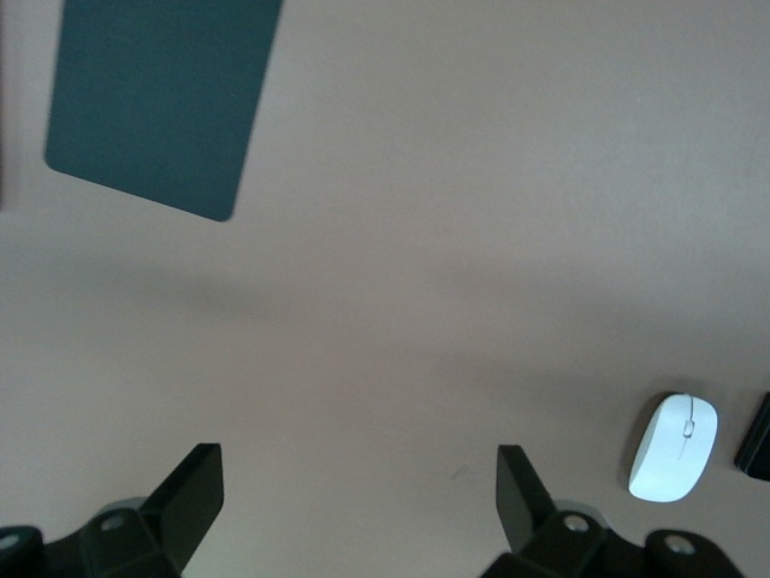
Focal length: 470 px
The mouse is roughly 6.0 cm across.
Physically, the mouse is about 10.8 cm in length.
